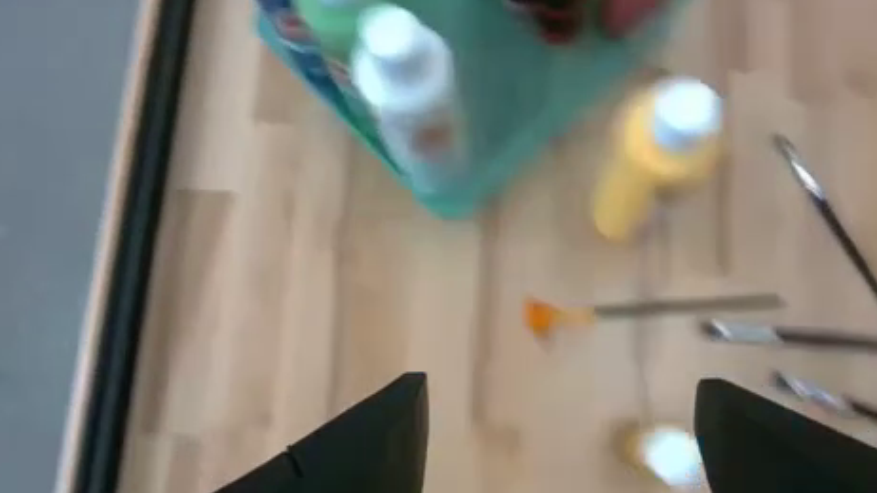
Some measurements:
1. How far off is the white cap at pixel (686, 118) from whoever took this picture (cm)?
27.6 centimetres.
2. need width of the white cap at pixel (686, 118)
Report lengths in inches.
1.2 inches.
